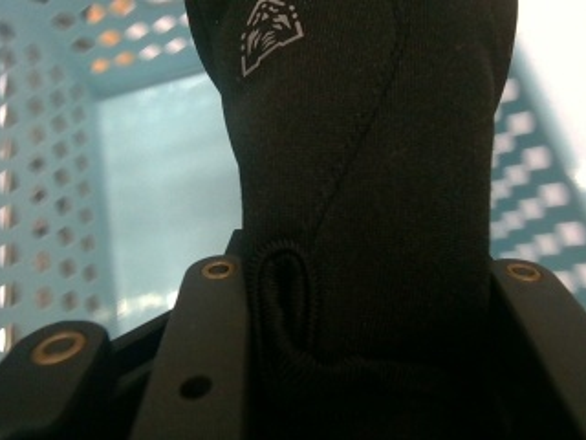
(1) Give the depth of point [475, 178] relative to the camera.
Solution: 0.071 meters
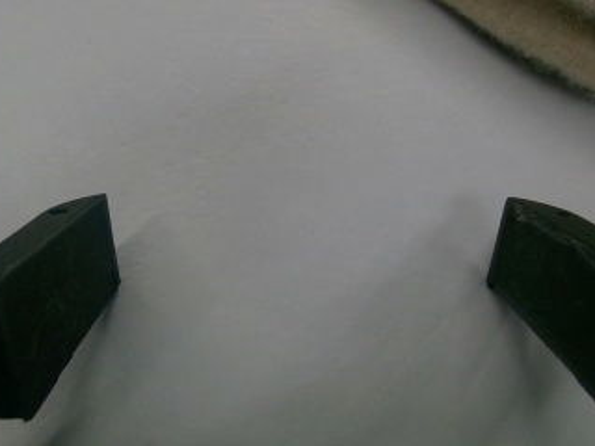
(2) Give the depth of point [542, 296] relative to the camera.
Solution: 0.078 meters
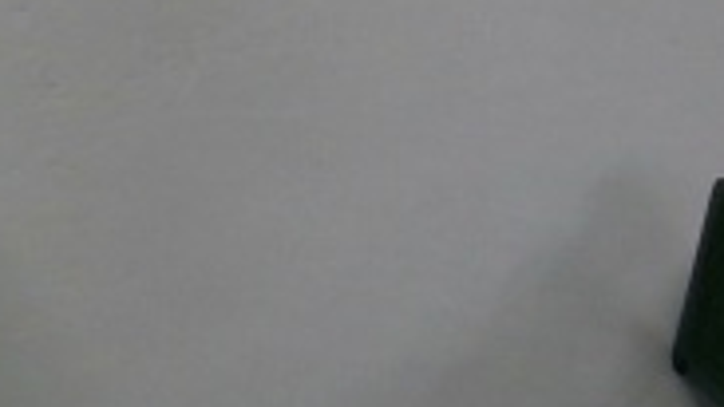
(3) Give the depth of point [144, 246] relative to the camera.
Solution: 0.103 meters
